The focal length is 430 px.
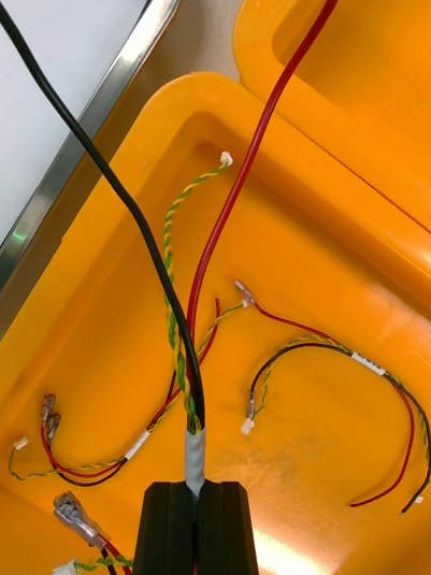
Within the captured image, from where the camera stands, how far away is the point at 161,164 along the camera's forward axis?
176 mm

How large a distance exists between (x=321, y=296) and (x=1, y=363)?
0.176m

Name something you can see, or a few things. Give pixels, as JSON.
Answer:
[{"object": "black-and-red cable", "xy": [110, 176]}, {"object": "yellow bin", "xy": [304, 215]}]

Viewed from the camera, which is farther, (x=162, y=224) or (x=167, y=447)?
(x=167, y=447)

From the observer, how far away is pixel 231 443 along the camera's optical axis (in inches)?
10.93

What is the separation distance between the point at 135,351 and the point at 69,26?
18.4 cm

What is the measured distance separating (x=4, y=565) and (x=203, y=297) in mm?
204

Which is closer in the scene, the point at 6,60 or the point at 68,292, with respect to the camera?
the point at 68,292

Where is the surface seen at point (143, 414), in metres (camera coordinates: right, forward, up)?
(-0.047, 0.273, -0.082)

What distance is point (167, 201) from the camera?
239 millimetres

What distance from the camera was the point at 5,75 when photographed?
22.1cm

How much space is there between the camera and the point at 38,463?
0.926ft

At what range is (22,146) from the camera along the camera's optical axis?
0.756 ft

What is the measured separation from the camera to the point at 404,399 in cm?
27.0

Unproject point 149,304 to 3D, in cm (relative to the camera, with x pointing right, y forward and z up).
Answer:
(-4.0, 25.5, -1.0)

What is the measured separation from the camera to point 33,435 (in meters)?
0.277

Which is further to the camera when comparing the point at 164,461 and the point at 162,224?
the point at 164,461
